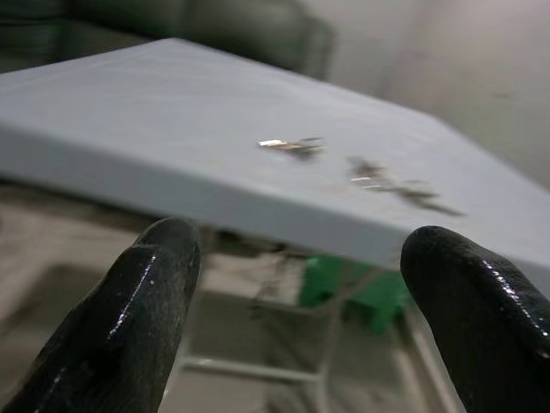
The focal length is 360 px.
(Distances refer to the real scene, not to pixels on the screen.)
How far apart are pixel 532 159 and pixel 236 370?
2.965ft

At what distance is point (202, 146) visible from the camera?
330mm

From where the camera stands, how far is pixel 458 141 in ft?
2.441

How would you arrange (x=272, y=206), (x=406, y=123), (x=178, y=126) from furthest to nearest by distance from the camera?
(x=406, y=123) → (x=178, y=126) → (x=272, y=206)

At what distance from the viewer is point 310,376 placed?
0.839 meters

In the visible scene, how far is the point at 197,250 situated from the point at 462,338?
67mm

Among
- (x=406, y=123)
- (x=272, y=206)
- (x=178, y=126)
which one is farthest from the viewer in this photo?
(x=406, y=123)

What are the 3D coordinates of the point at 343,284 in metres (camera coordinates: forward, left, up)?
(0.812, -0.155, -0.174)

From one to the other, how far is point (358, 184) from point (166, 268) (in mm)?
307

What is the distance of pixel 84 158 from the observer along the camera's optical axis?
0.266 metres

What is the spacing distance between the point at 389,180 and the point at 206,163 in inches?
8.18

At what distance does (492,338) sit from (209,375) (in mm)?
935

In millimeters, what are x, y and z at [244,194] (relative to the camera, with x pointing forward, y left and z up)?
(284, 24, 10)

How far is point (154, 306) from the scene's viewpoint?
6.9 centimetres

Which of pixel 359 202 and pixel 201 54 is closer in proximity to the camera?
pixel 359 202

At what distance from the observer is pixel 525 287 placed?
66 millimetres

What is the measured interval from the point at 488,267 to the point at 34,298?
1.127 metres

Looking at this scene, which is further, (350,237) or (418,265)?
(350,237)

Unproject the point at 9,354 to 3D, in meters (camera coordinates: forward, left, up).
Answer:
(0.813, 0.596, -0.331)

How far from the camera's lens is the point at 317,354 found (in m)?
1.035

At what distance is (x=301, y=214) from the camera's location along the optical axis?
29.4 cm

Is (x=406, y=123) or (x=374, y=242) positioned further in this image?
(x=406, y=123)

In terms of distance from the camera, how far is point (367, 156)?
45.1cm
